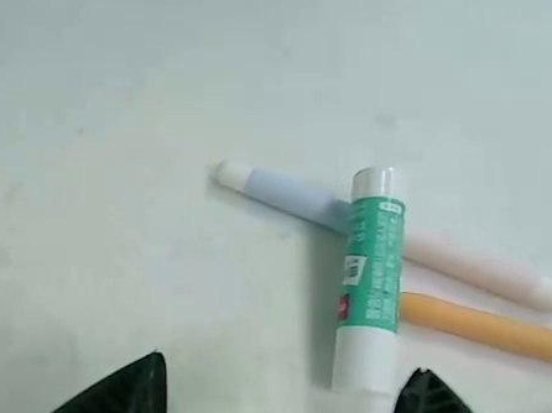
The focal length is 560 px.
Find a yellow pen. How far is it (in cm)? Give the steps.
Position in the image: (494, 329)
Opposite edges: (486, 344), (494, 314)
Apparent size = √((494 - 486)² + (344 - 314)²) = 31 px
Physical size ≈ 1.2 cm
Depth = focal length · physical size / apparent size = 560 · 1.2 / 31 = 21.7 cm
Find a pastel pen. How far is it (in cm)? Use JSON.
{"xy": [284, 199], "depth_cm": 23.5}
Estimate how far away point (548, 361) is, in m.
0.207
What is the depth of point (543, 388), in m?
0.205
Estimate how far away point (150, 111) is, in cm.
26.9
